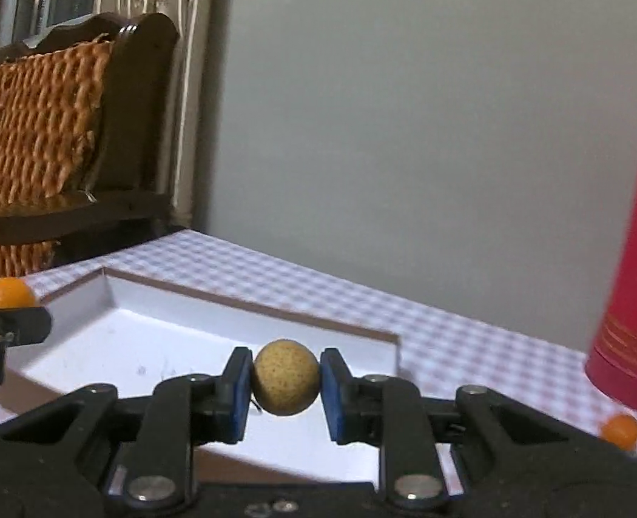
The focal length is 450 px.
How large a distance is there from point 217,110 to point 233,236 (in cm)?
24.3

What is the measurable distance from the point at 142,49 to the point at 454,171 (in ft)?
1.850

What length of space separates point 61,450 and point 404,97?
0.652 metres

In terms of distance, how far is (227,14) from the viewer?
0.753m

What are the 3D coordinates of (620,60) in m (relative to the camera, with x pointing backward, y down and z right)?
(-0.460, -0.258, 0.408)

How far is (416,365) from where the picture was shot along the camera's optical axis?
1.522ft

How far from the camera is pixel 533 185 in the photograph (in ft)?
1.843

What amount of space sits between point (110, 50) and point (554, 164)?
2.457 feet

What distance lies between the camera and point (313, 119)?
27.99 inches

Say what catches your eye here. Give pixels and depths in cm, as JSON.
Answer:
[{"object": "small tan speckled fruit", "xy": [286, 384], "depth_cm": 12.6}, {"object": "pink checked table", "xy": [510, 356], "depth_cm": 50.4}, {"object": "wicker-backed wooden chair", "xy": [13, 148], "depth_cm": 81.6}, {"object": "box", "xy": [151, 331], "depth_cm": 44.1}]

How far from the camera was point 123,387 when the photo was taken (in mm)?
345

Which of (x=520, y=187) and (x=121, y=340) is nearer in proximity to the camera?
(x=121, y=340)

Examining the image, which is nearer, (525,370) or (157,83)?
(525,370)

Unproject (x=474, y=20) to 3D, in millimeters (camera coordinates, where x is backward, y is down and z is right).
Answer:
(-551, -334, 228)

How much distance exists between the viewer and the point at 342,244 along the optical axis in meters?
0.726

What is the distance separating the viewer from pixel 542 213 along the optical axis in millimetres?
562

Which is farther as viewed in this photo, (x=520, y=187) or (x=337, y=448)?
(x=520, y=187)

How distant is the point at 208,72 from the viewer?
31.55 inches
